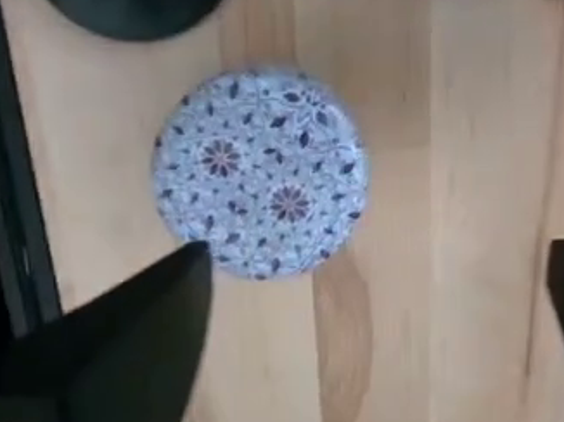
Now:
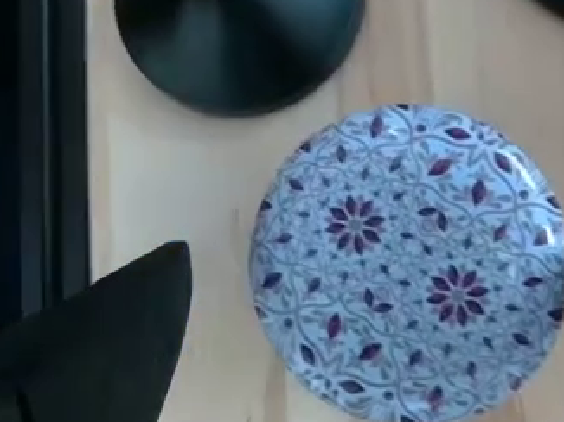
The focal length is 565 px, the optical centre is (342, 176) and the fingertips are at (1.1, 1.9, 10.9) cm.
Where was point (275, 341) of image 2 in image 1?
[172, 231]
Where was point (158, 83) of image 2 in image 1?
[66, 13]
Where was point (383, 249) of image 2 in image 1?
[240, 175]
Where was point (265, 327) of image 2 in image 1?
[165, 222]
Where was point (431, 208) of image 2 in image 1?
[272, 149]
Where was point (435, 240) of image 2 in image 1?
[275, 170]
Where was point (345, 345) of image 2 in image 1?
[217, 234]
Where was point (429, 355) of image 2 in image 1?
[271, 240]
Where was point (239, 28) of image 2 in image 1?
out of view
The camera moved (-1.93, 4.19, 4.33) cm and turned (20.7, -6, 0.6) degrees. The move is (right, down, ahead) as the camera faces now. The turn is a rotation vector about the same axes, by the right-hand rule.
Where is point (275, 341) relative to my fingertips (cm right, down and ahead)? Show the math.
Match in image 1: (172, 231)
Lens distortion: small
Corrected for the turn = (172, 231) rotated by (-20.7, 6, -0.6) degrees = (222, 452)
Parallax in y = 452 − 341 = 111 px
Pixels from centre = 452 − 176 = 276 px
Depth = (focal length × move down − pixels from centre × move ahead) ÷ parallax = (565 × 4.19 − 276 × 4.33) ÷ 111 = (2367.35 − 1195.08) ÷ 111 = 1172.27 ÷ 111 = 10.6 cm
Right of the camera = (x − centre x) × depth ÷ focal length = (275 − 342) × 10.6 ÷ 565 = -1.3 cm
Down from the camera = (y − centre y) × depth ÷ focal length = (341 − 176) × 10.6 ÷ 565 = 3.1 cm
From the fingertips = (right, down, depth) − fingertips = (-1.3, 3.1, 10.6) − (1.1, 1.9, 10.9) = (-2.4, 1.2, -0.3) cm
Would closing now pinch that exact spot? maybe
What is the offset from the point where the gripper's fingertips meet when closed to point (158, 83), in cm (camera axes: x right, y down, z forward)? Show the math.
Match in image 1: (66, 13)
Lens distortion: small
Corrected for the turn = (66, 13) rotated by (-20.7, 6, -0.6) degrees = (144, 226)
Parallax in y = 226 − 83 = 143 px
Pixels from centre = 226 − 176 = 50 px
Depth = (focal length × move down − pixels from centre × move ahead) ÷ parallax = (565 × 4.19 − 50 × 4.33) ÷ 143 = (2367.35 − 216.5) ÷ 143 = 2150.85 ÷ 143 = 15.0 cm
Right of the camera = (x − centre x) × depth ÷ focal length = (158 − 342) × 15.0 ÷ 565 = -4.9 cm
Down from the camera = (y − centre y) × depth ÷ focal length = (83 − 176) × 15.0 ÷ 565 = -2.5 cm
From the fingertips = (right, down, depth) − fingertips = (-4.9, -2.5, 15.0) − (1.1, 1.9, 10.9) = (-6.0, -4.4, 4.1) cm
Would closing now pinch that exact spot? no
